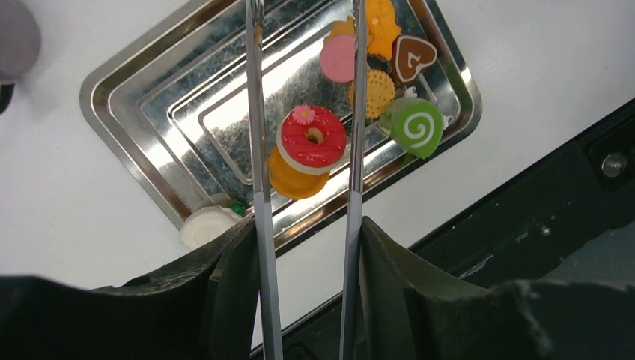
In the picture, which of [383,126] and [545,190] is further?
[545,190]

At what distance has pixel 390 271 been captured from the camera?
0.083 m

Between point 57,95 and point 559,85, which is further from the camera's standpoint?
point 559,85

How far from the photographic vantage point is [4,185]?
333mm

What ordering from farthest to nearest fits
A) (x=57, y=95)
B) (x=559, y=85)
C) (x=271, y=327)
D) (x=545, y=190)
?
(x=545, y=190)
(x=559, y=85)
(x=57, y=95)
(x=271, y=327)

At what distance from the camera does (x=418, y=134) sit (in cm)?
31.6

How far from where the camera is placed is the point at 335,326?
408mm

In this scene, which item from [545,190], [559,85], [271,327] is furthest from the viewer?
[545,190]

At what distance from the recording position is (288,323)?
1.321 ft

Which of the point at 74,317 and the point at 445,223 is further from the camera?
the point at 445,223

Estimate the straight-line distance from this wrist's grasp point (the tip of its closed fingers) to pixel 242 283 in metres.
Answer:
0.050

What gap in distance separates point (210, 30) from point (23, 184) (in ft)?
0.827

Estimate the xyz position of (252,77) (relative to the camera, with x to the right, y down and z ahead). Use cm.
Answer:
(-3.1, -4.7, 14.3)

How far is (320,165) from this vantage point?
11.96 inches

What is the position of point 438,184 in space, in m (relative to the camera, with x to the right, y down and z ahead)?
(0.134, 0.001, 0.373)

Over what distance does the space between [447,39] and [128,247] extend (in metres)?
0.408

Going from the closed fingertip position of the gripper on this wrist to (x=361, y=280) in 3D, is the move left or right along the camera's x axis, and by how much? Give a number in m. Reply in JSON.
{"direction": "right", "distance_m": 0.020}

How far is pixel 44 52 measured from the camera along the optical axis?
0.306 metres

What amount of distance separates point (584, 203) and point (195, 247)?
1.484ft

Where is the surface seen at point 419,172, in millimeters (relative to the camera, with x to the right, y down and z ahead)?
(111, -12, 368)

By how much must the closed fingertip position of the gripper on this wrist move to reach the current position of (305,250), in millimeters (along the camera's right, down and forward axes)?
(-14, 62, 230)

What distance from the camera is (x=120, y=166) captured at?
33.8 cm

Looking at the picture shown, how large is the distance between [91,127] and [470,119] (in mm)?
388

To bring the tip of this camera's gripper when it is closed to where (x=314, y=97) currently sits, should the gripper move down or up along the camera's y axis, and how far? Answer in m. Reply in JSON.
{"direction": "up", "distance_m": 0.105}

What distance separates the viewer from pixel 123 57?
0.304 meters

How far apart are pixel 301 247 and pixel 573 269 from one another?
352mm

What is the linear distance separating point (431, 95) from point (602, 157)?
0.223 meters
